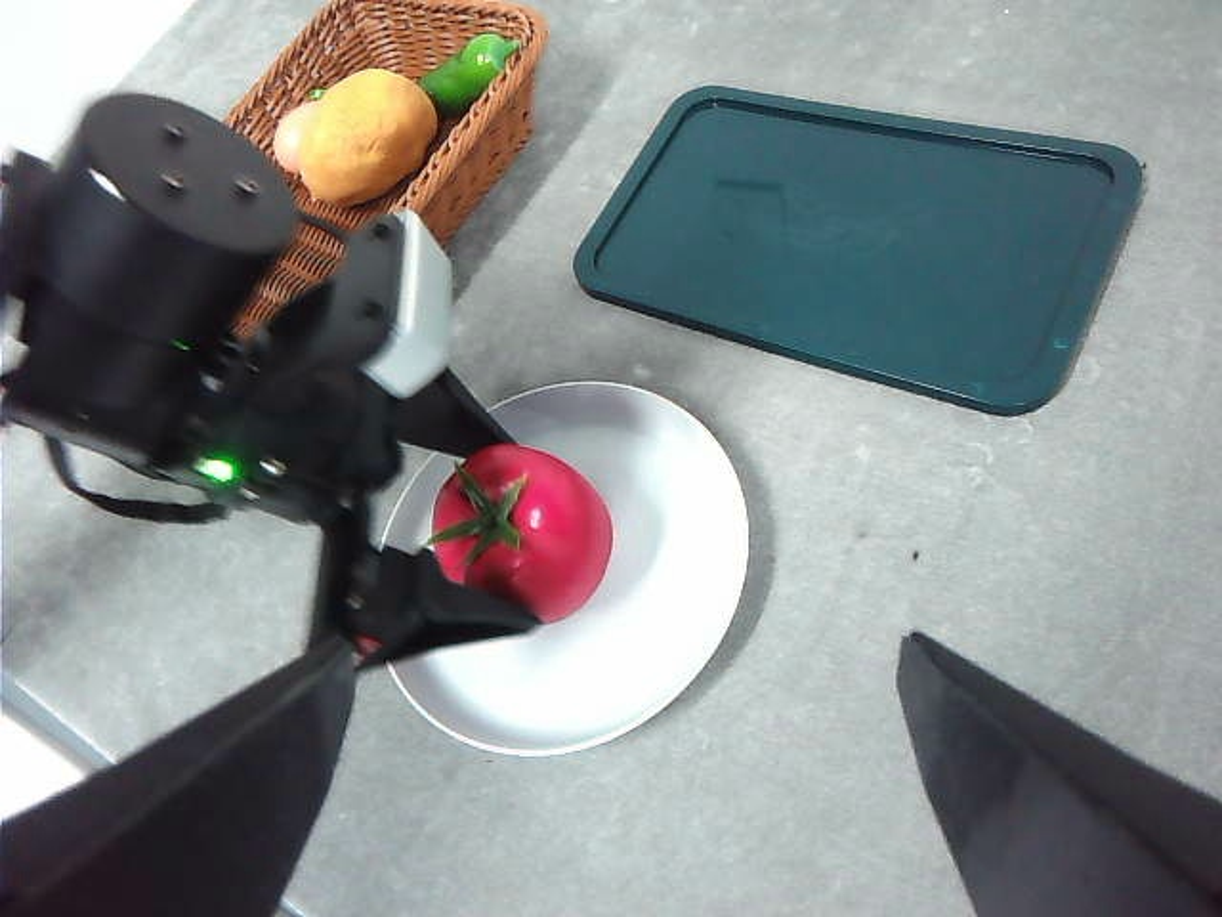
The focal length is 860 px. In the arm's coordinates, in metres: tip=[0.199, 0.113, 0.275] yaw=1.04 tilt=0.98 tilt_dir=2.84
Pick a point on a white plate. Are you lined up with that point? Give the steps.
White plate: pixel (558, 688)
Spot straight below the gripper: (835, 883)
Offset right in the image ~ -0.111 m
Offset up in the image ~ 0.079 m
Image right, in the arm's axes = (cos(yaw), sin(yaw)) = (cos(1.04), sin(1.04)) = (0.506, 0.862)
Image up, in the arm's axes = (-sin(yaw), cos(yaw)) = (-0.862, 0.506)
Move = offset right * image right + offset up * image up = -0.111 * (0.506, 0.862) + 0.079 * (-0.862, 0.506) = (-0.124, -0.056) m
New position = tip + move = (0.199, 0.113) + (-0.124, -0.056) = (0.075, 0.057) m
Length of the move = sqrt((-0.124)**2 + (-0.056)**2) = 0.136 m
Lined up (within 0.02 m)? 0.136 >= 0.02, so no
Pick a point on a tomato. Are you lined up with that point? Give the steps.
Tomato: pixel (520, 520)
Spot straight below the gripper: (835, 883)
Offset right in the image ~ -0.102 m
Offset up in the image ~ 0.124 m
Image right, in the arm's axes = (cos(yaw), sin(yaw)) = (cos(1.04), sin(1.04)) = (0.506, 0.862)
Image up, in the arm's axes = (-sin(yaw), cos(yaw)) = (-0.862, 0.506)
Move = offset right * image right + offset up * image up = -0.102 * (0.506, 0.862) + 0.124 * (-0.862, 0.506) = (-0.159, -0.025) m
New position = tip + move = (0.199, 0.113) + (-0.159, -0.025) = (0.040, 0.088) m
Length of the move = sqrt((-0.159)**2 + (-0.025)**2) = 0.161 m
Lined up (within 0.02 m)? 0.161 >= 0.02, so no
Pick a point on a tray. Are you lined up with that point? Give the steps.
Tray: pixel (923, 256)
Spot straight below the gripper: (835, 883)
Offset right in the image ~ 0.080 m
Offset up in the image ~ 0.283 m
Image right, in the arm's axes = (cos(yaw), sin(yaw)) = (cos(1.04), sin(1.04)) = (0.506, 0.862)
Image up, in the arm's axes = (-sin(yaw), cos(yaw)) = (-0.862, 0.506)
Move = offset right * image right + offset up * image up = 0.080 * (0.506, 0.862) + 0.283 * (-0.862, 0.506) = (-0.203, 0.212) m
New position = tip + move = (0.199, 0.113) + (-0.203, 0.212) = (-0.004, 0.325) m
Length of the move = sqrt((-0.203)**2 + 0.212**2) = 0.294 m
Lined up (within 0.02 m)? 0.294 >= 0.02, so no
